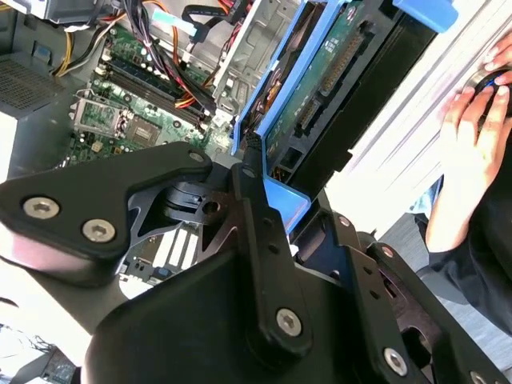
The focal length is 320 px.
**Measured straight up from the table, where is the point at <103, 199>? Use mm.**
394 mm

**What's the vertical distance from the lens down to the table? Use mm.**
457 mm

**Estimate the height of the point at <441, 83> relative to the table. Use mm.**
0 mm

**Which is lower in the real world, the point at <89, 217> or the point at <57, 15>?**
The point at <57, 15>

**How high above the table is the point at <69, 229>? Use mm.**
406 mm

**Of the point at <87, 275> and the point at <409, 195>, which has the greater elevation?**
The point at <87, 275>

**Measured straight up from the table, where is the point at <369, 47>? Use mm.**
340 mm

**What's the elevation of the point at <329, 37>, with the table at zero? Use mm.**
322 mm

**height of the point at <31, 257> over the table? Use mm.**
411 mm

